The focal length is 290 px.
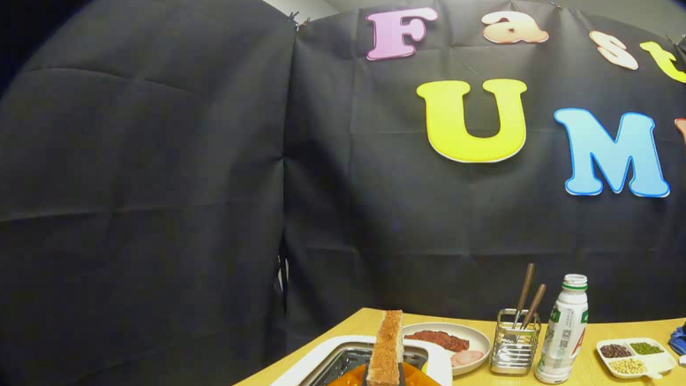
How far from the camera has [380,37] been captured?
97.4cm

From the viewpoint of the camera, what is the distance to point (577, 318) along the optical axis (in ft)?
0.881

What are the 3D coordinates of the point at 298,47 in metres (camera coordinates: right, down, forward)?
(-0.210, -0.726, 1.085)

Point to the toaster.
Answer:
[307, 382]

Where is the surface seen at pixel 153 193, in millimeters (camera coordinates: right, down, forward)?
(-463, -29, 599)

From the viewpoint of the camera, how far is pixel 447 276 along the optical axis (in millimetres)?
697

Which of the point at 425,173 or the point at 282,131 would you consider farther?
the point at 282,131

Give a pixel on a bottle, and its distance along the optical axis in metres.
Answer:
[563,330], 0.276 metres

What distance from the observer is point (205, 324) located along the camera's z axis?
634mm

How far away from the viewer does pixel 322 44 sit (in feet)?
3.459

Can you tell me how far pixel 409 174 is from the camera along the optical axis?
31.33 inches

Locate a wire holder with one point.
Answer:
(515, 351)

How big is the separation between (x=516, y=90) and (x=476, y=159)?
30.4 centimetres

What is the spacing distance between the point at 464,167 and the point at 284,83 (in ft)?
2.425

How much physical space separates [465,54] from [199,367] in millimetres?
1343

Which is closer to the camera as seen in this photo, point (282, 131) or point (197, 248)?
point (197, 248)

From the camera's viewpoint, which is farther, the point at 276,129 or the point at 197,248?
the point at 276,129

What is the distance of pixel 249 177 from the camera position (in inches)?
33.88

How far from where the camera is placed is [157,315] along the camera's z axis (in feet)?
1.753

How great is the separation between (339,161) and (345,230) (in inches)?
9.64
